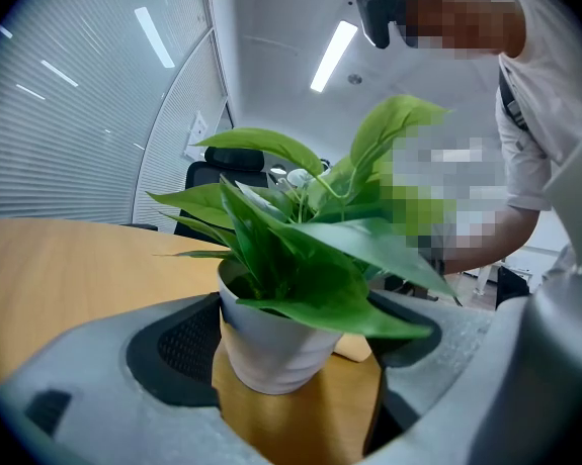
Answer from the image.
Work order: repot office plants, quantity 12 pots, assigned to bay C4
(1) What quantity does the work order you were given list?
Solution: 12 pots
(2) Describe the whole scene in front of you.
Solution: I'm looking at a green plant in a white pot on a light wooden tabletop, with my grey and black gripper jaws on either side of it. Behind it are a black chair and a wall with horizontal lines, under a white ceiling with long bright lights. A person in a white top is at the right, and parts of the picture there are pixelated.
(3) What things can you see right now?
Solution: Potted plant, wooden tabletop, black chair, person, ceiling lights, gripper jaws
(4) In this image, which is closer: the white flower pot at (273,344) or pixel (199,168)?
Solution: the white flower pot at (273,344)
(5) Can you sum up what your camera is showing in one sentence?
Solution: A leafy green plant in a white pot sits on a wooden surface between my gripper's jaws, with a person at the right.
(6) How far away from the viewer does pixel (367,100) sit in cm?
Solution: 218 centimetres
(7) Which object lies further away from the lens, pixel (257,100) or pixel (196,168)?
Solution: pixel (257,100)
